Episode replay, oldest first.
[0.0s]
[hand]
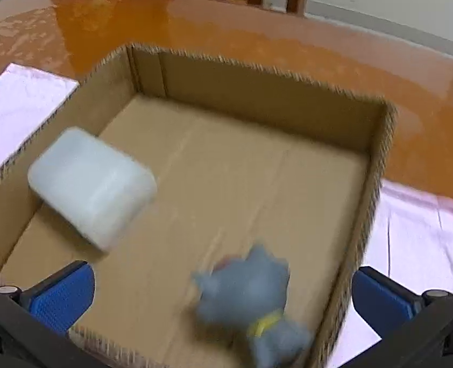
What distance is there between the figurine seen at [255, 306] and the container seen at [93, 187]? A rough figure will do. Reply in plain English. Somewhere around 0.14 metres.
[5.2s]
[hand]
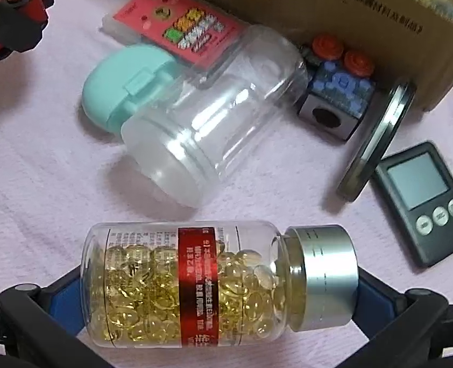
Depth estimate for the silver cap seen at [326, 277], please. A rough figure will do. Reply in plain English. It's about 0.12 metres away.
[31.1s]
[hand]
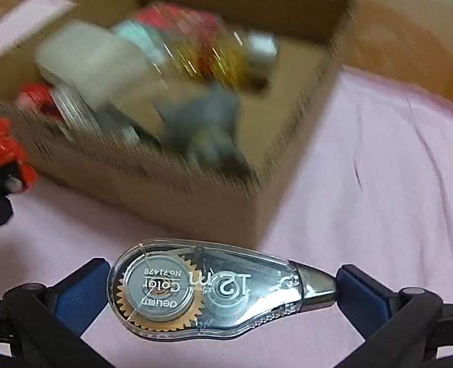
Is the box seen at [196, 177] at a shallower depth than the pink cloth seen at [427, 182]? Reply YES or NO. YES
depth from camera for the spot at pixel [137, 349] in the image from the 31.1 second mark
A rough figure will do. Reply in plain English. Roughly 0.23 metres.
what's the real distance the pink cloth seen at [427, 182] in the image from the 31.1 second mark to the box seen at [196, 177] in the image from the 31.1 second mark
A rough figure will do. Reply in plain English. 0.19 metres
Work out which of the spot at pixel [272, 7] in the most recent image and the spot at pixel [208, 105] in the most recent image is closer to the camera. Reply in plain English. The spot at pixel [208, 105] in the most recent image is nearer.
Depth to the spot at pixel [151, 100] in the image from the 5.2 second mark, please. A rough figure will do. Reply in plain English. Maybe 0.21 metres.
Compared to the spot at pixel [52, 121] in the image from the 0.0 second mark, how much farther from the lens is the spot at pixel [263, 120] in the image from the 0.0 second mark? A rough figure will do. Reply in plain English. 0.07 metres farther.
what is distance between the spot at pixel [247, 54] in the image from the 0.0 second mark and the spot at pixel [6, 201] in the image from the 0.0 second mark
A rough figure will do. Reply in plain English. About 0.32 metres, straight-line.
